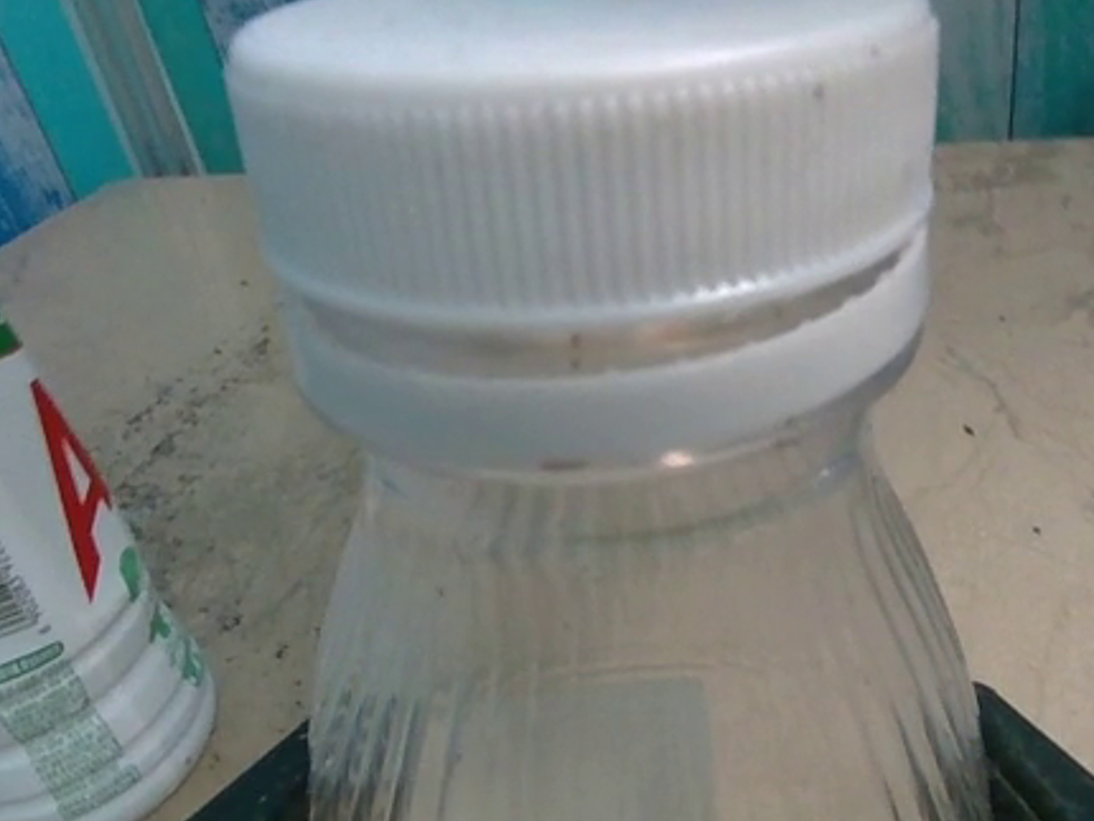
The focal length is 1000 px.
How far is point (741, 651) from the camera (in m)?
0.057
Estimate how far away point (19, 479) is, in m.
0.211
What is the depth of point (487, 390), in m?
0.049
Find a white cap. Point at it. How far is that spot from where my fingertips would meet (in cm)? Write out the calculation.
Where the fingertips would meet: pixel (662, 739), depth ≈ 9.5 cm
White cap: pixel (596, 209), depth ≈ 4.4 cm
Ahead = object depth − fingertip depth = 4.4 − 9.5 = -5.1 cm
Right of the fingertips ≈ -0.3 cm
Down from the fingertips ≈ -4.1 cm
Total distance = √(ahead² + right² + down²) = √((-5.1)² + (-0.3)² + (-4.1)²) = 6.6 cm
